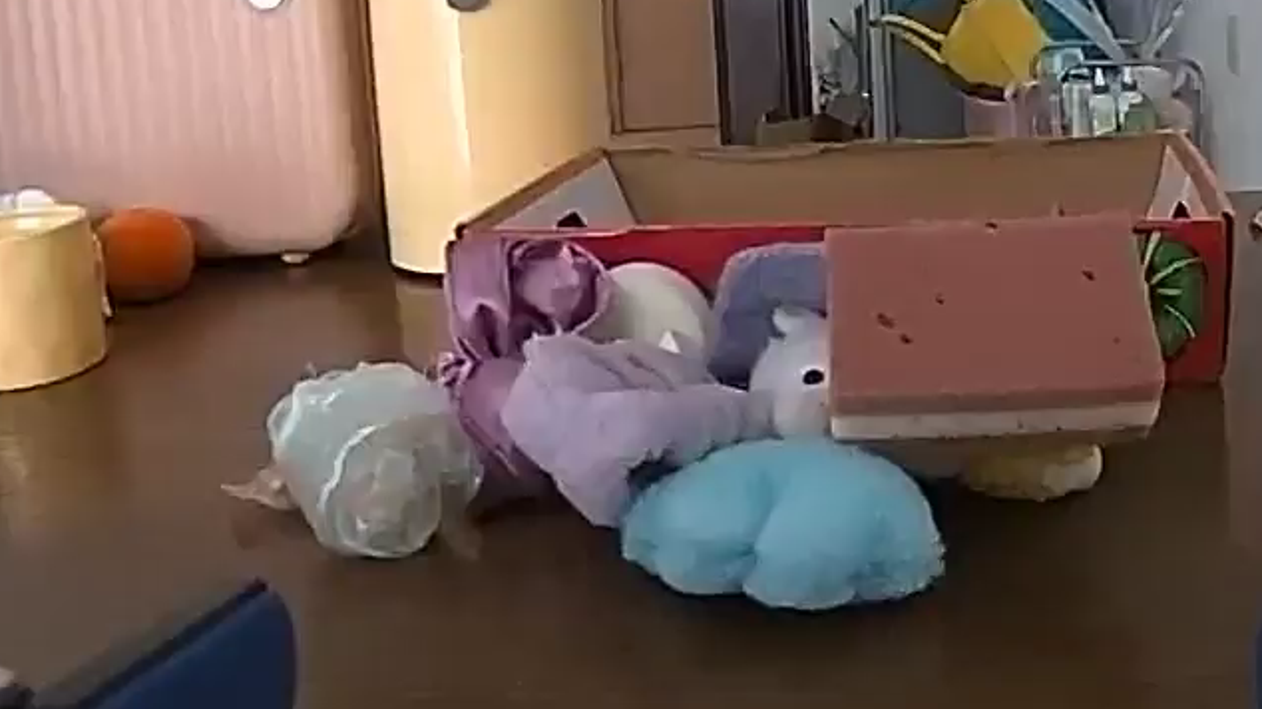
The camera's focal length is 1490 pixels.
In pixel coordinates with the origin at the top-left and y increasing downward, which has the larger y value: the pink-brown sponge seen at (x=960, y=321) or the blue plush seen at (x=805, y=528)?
the blue plush

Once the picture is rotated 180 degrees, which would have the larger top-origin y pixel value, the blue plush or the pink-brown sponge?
the pink-brown sponge

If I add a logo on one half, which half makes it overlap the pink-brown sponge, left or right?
right

